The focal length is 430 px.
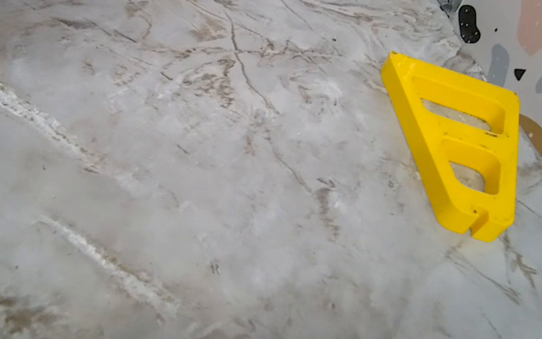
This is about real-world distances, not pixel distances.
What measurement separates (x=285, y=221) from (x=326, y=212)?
0.02 metres

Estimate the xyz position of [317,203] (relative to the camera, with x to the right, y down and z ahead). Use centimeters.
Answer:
(2.3, 1.6, 22.1)

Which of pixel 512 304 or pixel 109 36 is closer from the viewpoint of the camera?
pixel 512 304

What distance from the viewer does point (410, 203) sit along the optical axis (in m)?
0.24

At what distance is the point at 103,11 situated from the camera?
0.908 feet

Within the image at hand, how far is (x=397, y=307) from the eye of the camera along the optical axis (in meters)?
0.20

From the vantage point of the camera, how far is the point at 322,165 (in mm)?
238

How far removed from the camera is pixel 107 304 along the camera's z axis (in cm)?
16.4

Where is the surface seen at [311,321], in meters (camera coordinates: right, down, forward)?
(0.016, 0.059, 0.181)

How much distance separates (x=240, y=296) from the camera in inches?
7.08

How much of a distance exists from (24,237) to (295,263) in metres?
0.11

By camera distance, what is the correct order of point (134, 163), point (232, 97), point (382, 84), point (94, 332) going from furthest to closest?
point (382, 84), point (232, 97), point (134, 163), point (94, 332)

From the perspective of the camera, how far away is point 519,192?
26.8 cm

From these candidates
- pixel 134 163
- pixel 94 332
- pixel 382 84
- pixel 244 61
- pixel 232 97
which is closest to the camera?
pixel 94 332

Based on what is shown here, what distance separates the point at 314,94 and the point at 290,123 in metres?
0.03

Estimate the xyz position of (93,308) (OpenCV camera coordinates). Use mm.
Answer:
(-67, 49, 162)

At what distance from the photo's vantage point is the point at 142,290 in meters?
0.17

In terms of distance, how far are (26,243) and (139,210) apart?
4.6 centimetres

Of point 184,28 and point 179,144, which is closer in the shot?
point 179,144

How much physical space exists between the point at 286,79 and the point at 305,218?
102 mm

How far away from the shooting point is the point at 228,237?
0.20m

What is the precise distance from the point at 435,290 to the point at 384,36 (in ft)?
0.68
